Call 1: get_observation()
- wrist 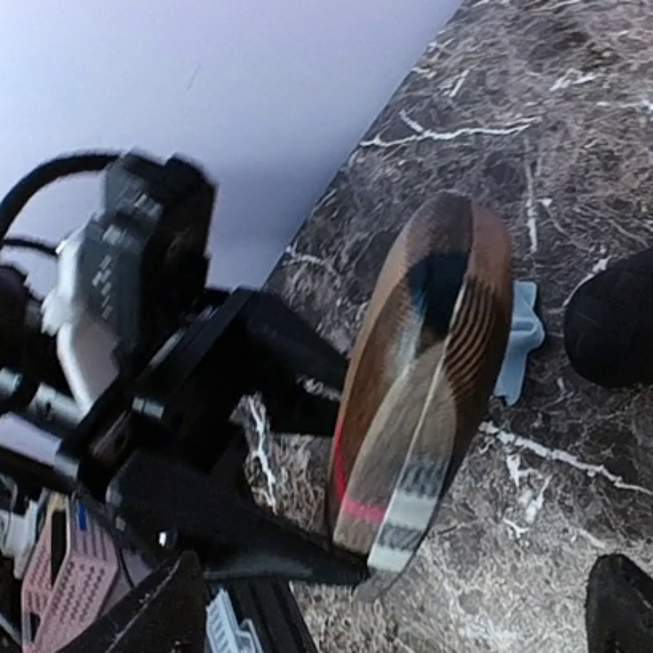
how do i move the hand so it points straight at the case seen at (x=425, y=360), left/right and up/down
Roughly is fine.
In the plane perpendicular to the gripper's axis, the tool must move to align with the case seen at (x=425, y=360) by 1 cm to the right and 4 cm up.
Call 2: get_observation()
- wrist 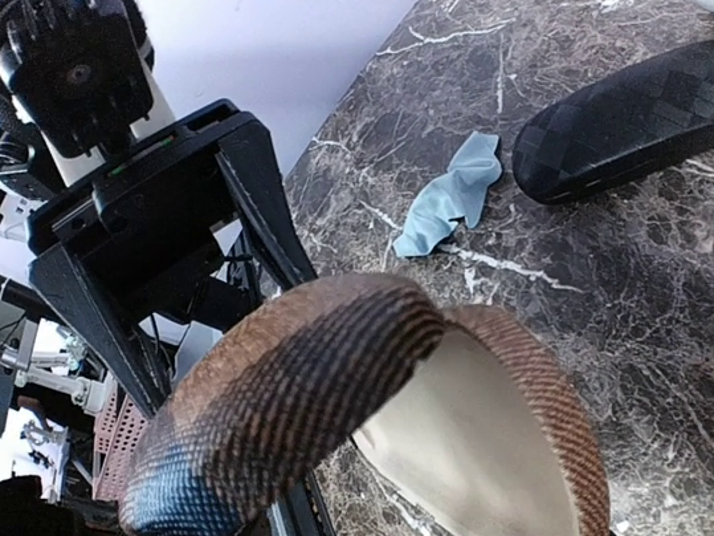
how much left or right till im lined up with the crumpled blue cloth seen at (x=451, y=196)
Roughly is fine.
Relative to the jaws, the side-to-side position of the crumpled blue cloth seen at (x=451, y=196) is 3 cm to the right.
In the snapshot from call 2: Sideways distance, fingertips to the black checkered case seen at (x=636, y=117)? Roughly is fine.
Compared with the fingertips, the black checkered case seen at (x=636, y=117) sits off to the side by 12 cm to the right.
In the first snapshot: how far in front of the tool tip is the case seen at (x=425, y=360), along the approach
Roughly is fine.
The approach-axis offset between the TCP and the case seen at (x=425, y=360) is 3 cm.
